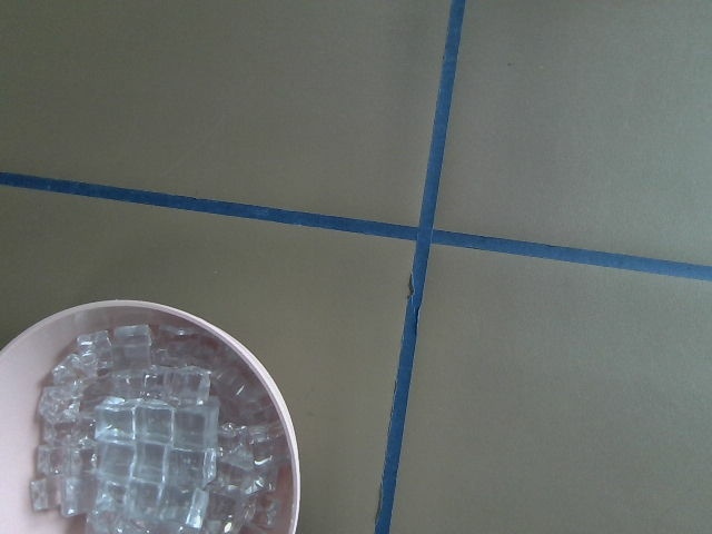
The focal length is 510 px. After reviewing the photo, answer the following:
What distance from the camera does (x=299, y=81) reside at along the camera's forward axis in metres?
0.388

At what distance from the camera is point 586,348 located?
36.4 cm

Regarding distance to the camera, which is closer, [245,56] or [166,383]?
[166,383]

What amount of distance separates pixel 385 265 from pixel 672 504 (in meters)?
0.259

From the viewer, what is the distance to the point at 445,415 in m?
0.368

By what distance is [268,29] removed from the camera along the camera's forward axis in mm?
391

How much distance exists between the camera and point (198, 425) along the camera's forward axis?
12.61 inches

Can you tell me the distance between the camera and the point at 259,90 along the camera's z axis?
38.9cm

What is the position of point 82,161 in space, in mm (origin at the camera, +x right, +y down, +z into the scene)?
(-212, -80, 397)

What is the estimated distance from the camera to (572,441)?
1.185 feet

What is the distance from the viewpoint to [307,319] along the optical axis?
1.240 feet

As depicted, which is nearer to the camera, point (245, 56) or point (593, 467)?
point (593, 467)

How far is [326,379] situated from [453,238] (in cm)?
13.8

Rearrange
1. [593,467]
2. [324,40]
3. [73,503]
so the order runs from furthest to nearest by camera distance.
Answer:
[324,40] → [593,467] → [73,503]

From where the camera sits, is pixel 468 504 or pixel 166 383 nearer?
pixel 166 383

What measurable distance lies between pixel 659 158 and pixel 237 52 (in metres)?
0.320

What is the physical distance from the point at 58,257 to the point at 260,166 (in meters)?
0.171

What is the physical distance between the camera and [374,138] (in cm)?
38.2

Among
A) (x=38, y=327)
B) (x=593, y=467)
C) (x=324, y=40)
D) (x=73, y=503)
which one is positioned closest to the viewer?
(x=38, y=327)

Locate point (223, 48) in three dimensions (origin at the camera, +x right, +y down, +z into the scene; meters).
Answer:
(-0.103, -0.166, 0.393)

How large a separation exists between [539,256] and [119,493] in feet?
1.051

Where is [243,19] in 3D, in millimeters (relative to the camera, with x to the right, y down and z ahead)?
(-87, -188, 393)

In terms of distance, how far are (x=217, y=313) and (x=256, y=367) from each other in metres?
0.112
